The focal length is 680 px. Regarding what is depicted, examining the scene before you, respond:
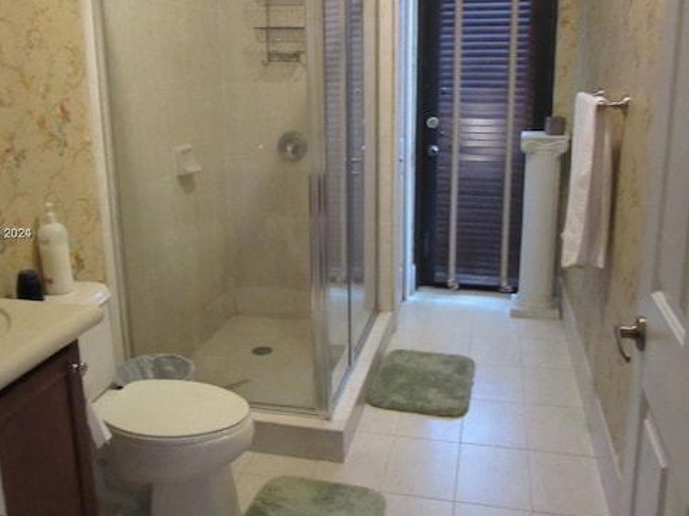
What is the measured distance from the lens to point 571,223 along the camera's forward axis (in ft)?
8.10

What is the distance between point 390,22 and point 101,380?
6.93 ft

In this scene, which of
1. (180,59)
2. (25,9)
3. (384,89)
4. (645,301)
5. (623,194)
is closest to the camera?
(645,301)

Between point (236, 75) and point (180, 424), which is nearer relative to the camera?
point (180, 424)

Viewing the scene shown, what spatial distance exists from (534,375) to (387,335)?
2.34ft

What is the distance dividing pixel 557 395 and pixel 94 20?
2.36 metres

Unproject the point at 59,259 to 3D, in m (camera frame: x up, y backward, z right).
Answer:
(0.00, -1.94, -0.82)

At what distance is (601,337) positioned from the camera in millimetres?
2606

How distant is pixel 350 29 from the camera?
2.68 metres

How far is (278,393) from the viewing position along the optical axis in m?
2.66

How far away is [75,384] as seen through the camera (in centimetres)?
141

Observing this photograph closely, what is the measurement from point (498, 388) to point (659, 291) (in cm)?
197

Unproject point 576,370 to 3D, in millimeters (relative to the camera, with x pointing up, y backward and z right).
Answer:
(-507, -3190, 1047)

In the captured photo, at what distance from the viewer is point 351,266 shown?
10.0 ft

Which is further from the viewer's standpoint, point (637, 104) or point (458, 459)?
point (458, 459)

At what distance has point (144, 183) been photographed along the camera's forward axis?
103 inches

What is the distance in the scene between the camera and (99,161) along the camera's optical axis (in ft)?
7.63

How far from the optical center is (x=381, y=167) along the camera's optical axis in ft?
11.2

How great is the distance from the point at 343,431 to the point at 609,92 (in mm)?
1563

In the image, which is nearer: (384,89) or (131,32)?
(131,32)

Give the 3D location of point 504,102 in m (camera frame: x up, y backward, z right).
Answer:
(0.88, -3.92, 0.90)

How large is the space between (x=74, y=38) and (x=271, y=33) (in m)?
0.84

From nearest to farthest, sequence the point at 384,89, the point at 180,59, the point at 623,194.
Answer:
the point at 623,194, the point at 180,59, the point at 384,89
